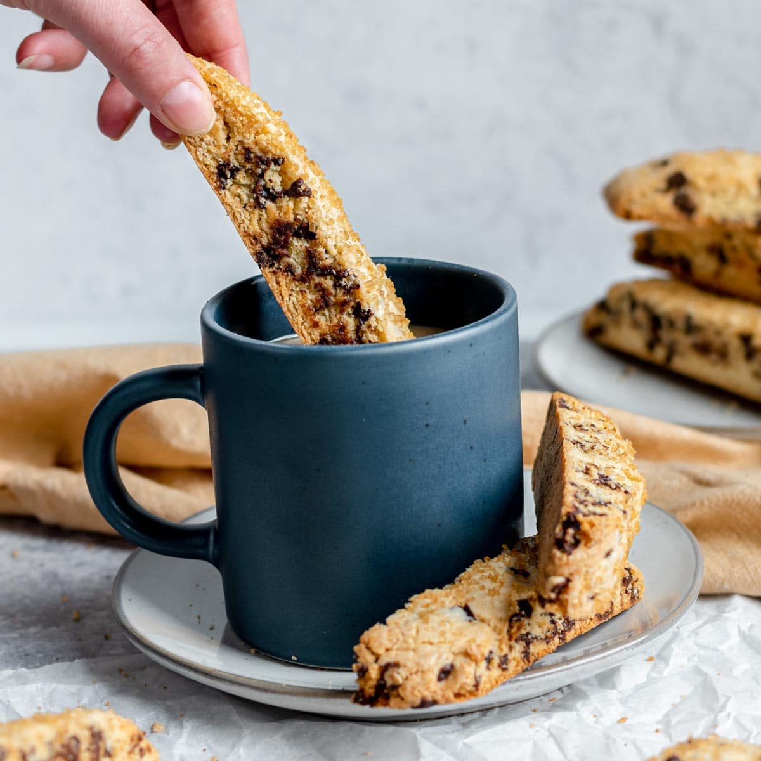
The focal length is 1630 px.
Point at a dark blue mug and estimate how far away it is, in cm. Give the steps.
Pixel: (339, 460)
Opposite edges: (153, 551), (516, 368)
Apparent size = √((516 − 153)² + (551 − 368)²) = 407 px
Actual size ≈ 10.8 cm
Distance from the camera = focal length × actual size ÷ apparent size = 1630 × 10.8 ÷ 407 = 43.3 cm
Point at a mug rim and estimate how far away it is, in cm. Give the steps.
Pixel: (385, 345)
Opposite edges: (205, 327), (516, 300)
Apparent size = √((516 − 205)² + (327 − 300)²) = 312 px
Actual size ≈ 8.3 cm
Distance from the camera = focal length × actual size ÷ apparent size = 1630 × 8.3 ÷ 312 = 43.4 cm
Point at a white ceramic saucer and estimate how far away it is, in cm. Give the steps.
Pixel: (227, 663)
Opposite edges: (130, 640), (683, 612)
Apparent size = √((683 − 130)² + (640 − 612)²) = 554 px
Actual size ≈ 15.2 cm
Distance from the camera = focal length × actual size ÷ apparent size = 1630 × 15.2 ÷ 554 = 44.7 cm
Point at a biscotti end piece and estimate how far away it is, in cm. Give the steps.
Pixel: (292, 222)
Opposite edges: (191, 58), (370, 341)
Apparent size = √((370 − 191)² + (341 − 58)²) = 335 px
Actual size ≈ 9.1 cm
Distance from the camera = focal length × actual size ÷ apparent size = 1630 × 9.1 ÷ 335 = 44.3 cm
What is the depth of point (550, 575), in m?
0.41
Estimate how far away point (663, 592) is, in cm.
46.0
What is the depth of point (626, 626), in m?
0.44
